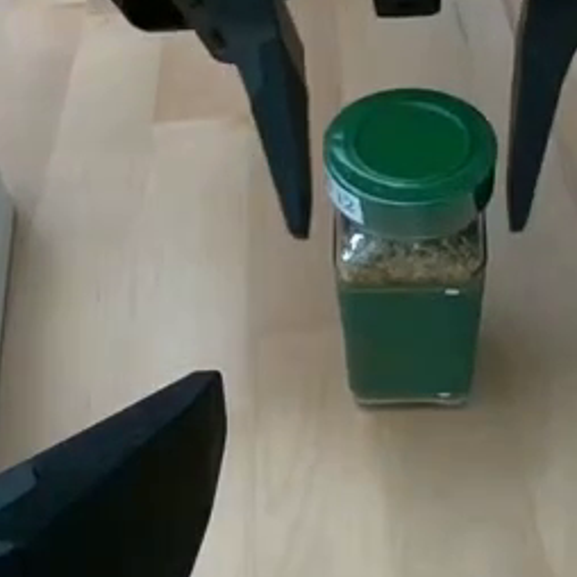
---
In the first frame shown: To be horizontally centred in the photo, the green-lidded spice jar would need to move left.
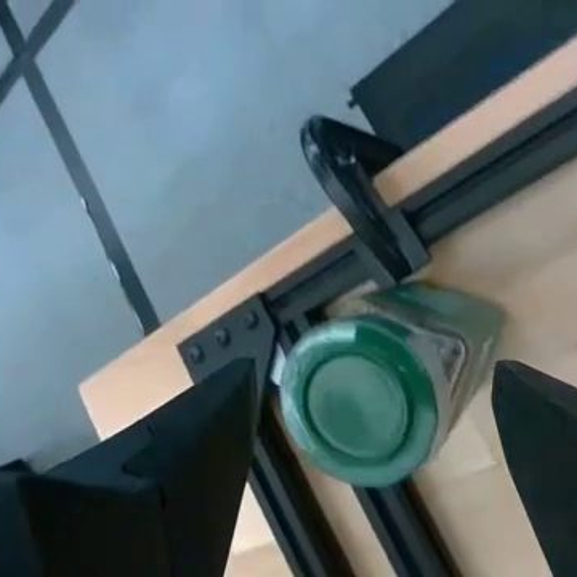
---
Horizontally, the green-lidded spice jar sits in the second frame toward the right.
